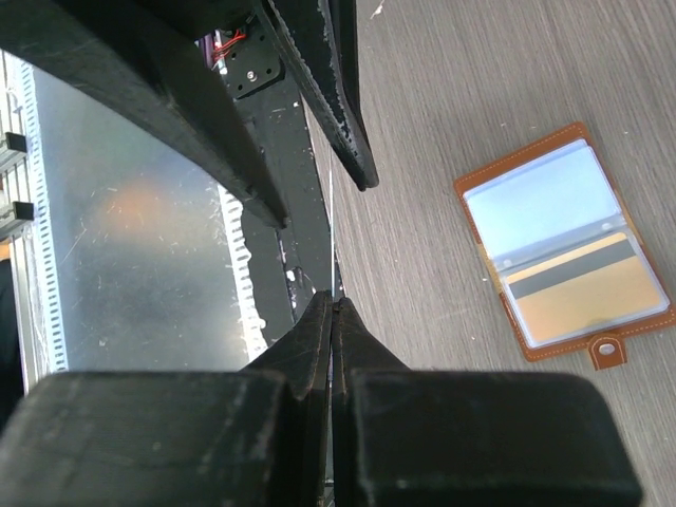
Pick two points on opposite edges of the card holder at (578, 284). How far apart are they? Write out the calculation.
Actual size ≈ 16.8 cm
Opposite edges: (516, 152), (614, 364)
Size in the image = √((614 - 516)² + (364 - 152)²) = 234 px
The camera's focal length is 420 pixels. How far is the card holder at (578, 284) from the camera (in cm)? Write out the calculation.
Depth = focal length · actual size / size in the image = 420 · 16.8 / 234 = 30.2 cm
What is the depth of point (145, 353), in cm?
52.1
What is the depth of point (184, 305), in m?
0.492
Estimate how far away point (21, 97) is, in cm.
67.6
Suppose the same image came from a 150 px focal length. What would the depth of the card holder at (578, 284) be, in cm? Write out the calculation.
Depth = focal length · actual size / size in the image = 150 · 16.8 / 234 = 10.8 cm
